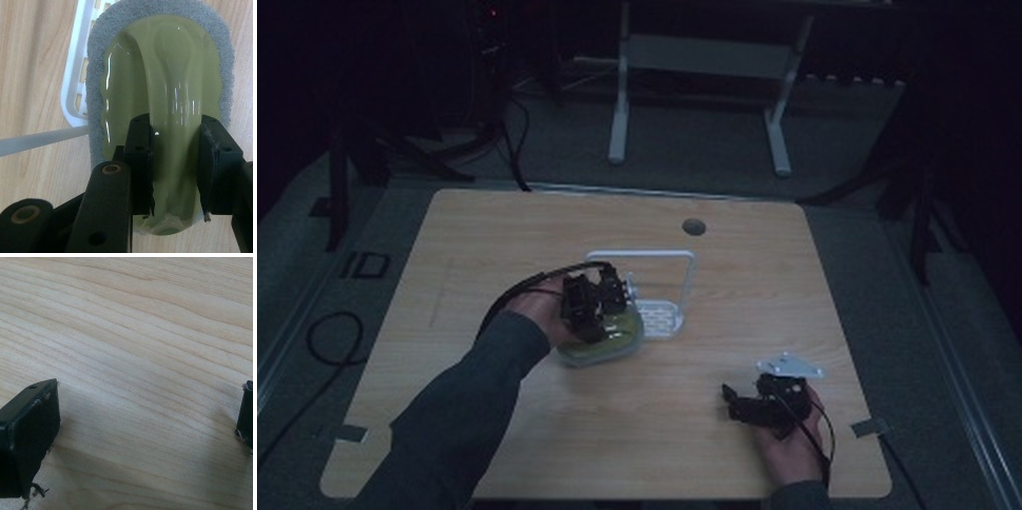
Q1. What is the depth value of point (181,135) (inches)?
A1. about 3.6 inches

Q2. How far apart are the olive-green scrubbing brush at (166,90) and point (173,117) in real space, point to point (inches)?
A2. about 0.5 inches

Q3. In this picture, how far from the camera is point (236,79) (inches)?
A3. about 7.1 inches

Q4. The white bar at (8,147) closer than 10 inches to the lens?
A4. yep

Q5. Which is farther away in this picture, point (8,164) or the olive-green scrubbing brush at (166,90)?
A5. point (8,164)

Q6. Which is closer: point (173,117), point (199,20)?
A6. point (173,117)

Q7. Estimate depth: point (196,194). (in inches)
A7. about 3.8 inches

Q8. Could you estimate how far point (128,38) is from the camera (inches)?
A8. about 4.0 inches

